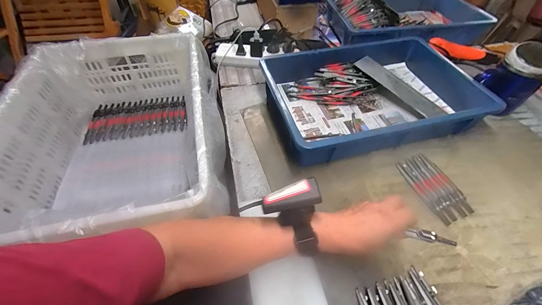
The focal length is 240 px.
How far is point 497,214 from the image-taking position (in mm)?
411

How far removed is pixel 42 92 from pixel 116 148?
0.589 feet

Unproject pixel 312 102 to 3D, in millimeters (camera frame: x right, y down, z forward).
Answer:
(98, -117, 570)

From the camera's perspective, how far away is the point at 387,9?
27.75 inches

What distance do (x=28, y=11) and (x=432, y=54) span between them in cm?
170.3

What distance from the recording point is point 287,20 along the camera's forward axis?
0.72 metres

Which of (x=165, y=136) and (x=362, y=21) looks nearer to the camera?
(x=165, y=136)

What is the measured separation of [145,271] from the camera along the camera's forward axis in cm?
22.3

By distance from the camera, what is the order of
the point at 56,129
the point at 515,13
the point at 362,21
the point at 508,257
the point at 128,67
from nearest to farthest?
1. the point at 508,257
2. the point at 56,129
3. the point at 128,67
4. the point at 362,21
5. the point at 515,13

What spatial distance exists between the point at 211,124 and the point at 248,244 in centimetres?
22.0

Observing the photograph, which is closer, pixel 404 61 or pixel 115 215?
pixel 115 215

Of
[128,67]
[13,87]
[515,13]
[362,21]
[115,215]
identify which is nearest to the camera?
[115,215]

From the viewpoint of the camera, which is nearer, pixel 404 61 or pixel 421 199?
pixel 421 199

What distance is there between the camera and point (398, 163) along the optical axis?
0.47 metres

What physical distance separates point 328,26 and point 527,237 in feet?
2.45

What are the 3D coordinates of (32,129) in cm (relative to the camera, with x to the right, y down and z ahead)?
(-46.7, -4.4, 47.9)

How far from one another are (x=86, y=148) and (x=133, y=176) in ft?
0.54

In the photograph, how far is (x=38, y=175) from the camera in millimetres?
470

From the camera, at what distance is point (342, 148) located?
422 millimetres

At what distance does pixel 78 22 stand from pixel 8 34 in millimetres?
302

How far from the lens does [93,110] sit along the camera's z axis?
640 millimetres

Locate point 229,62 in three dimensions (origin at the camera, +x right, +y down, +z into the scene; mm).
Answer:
(-112, -241, 655)

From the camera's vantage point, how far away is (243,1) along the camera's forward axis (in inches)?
37.23
